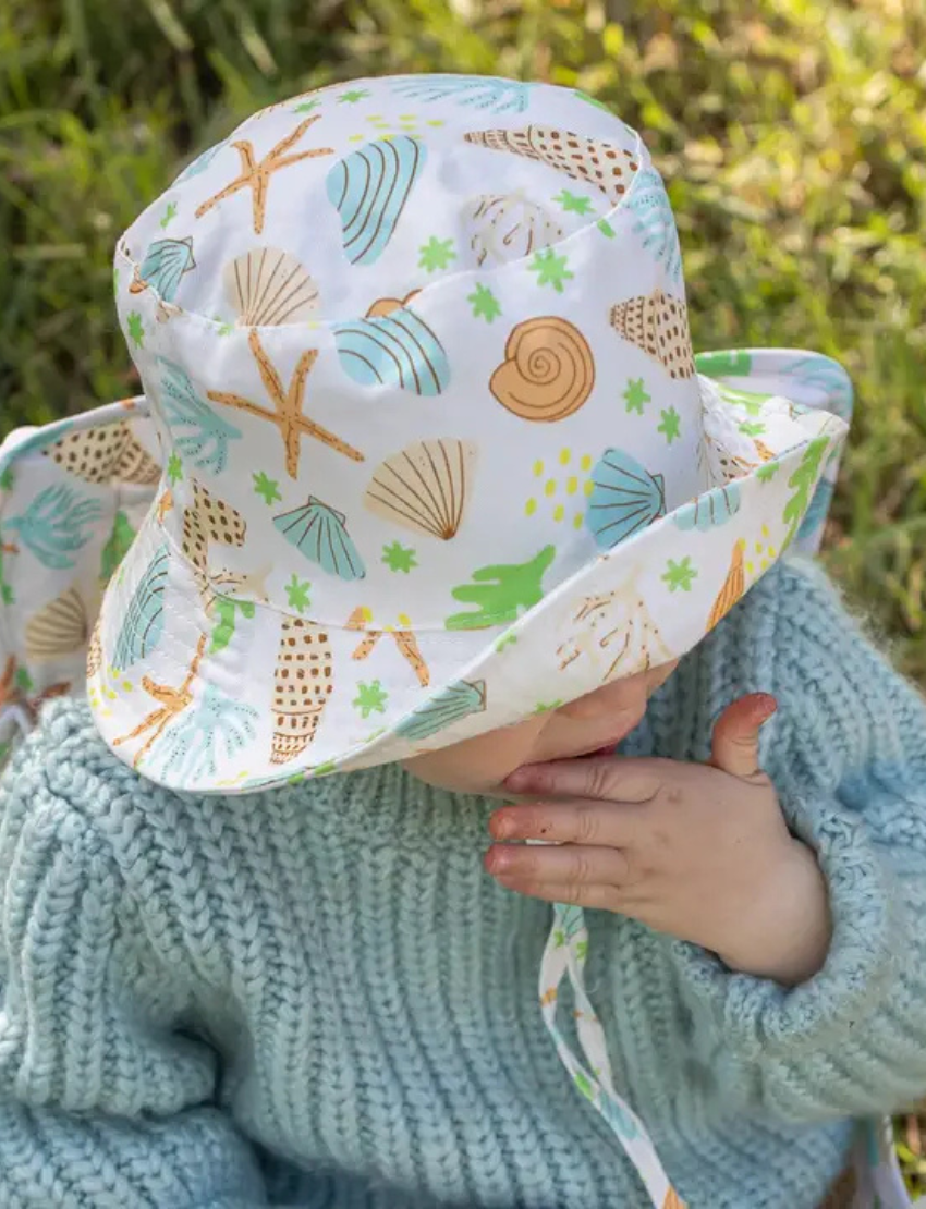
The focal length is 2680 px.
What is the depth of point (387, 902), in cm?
88.2
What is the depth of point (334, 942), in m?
0.887
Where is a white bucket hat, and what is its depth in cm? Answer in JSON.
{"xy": [422, 432], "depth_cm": 72.0}
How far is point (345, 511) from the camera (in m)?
0.740
